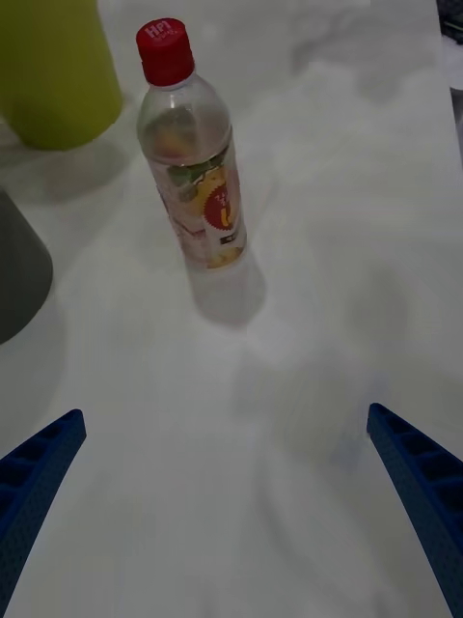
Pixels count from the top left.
A grasp on the plastic bottle at pixel (187,138) requires a jaw opening of about 6.2 cm.
Lengthwise, the plastic bottle at pixel (187,138) comes in at around 20.1 cm.
The red cap is approximately 2.9 cm in width.
